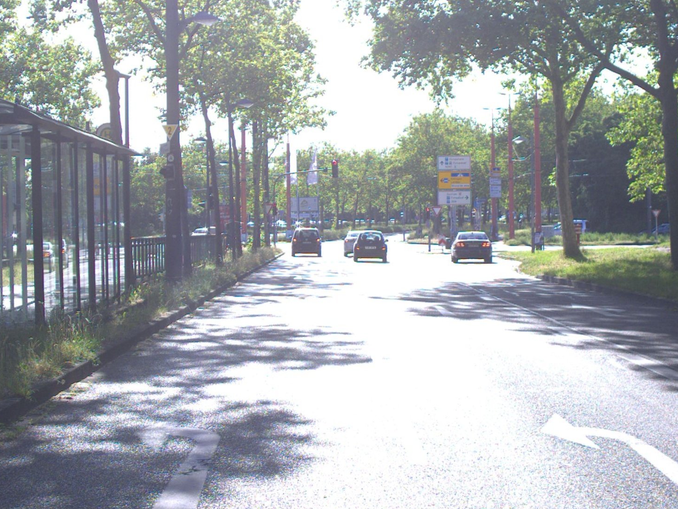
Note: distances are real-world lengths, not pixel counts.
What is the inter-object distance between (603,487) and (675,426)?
314 cm

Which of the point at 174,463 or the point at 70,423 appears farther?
the point at 70,423

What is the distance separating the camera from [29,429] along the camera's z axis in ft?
38.0

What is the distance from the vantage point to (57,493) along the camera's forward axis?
9.04 metres

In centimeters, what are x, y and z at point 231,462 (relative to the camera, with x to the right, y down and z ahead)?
(-69, 132, 1024)

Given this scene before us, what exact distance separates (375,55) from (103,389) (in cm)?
4311

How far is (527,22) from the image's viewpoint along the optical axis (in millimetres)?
53003

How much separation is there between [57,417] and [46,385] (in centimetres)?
104

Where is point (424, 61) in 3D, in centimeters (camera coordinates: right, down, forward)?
(308, -690, 5735)

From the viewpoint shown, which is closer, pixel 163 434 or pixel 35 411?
pixel 163 434

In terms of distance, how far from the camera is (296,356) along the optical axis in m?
18.5

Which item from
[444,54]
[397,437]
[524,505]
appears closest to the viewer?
[524,505]

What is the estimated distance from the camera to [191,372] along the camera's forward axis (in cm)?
1635

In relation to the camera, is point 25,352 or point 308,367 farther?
point 308,367

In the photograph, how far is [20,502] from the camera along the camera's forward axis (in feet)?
28.2

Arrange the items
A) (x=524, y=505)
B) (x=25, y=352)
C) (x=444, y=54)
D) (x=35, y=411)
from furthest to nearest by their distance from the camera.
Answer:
(x=444, y=54) → (x=25, y=352) → (x=35, y=411) → (x=524, y=505)

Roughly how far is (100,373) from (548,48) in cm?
3959

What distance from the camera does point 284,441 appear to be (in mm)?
11324

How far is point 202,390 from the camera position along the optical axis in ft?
48.1

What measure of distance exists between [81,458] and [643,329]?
15.3m

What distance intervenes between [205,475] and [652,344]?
1247 cm

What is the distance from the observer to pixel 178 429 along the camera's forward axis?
11.9 m

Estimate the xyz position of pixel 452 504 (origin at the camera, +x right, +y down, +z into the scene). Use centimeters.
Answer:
(63, 136, 880)
